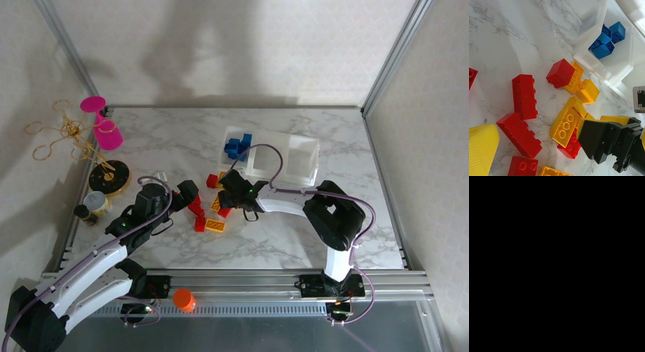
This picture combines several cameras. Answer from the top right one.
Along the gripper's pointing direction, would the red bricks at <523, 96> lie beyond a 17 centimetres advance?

no

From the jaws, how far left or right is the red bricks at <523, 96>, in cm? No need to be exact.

left by 6

